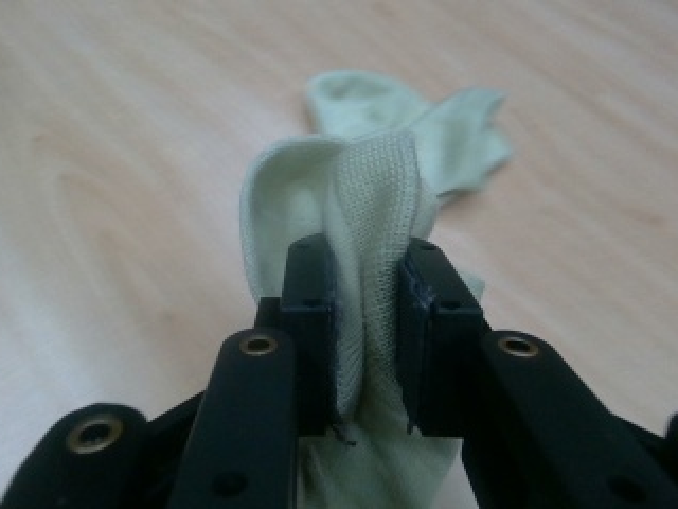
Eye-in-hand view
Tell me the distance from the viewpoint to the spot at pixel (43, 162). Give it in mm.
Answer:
212 millimeters
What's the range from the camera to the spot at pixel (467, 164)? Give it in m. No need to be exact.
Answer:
0.22 meters
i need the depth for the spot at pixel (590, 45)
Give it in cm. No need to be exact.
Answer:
32 centimeters
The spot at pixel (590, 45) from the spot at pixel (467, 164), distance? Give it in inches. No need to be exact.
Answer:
7 inches
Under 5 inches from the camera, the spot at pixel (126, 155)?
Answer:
no
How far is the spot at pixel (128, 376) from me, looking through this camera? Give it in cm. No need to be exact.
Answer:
17 centimeters
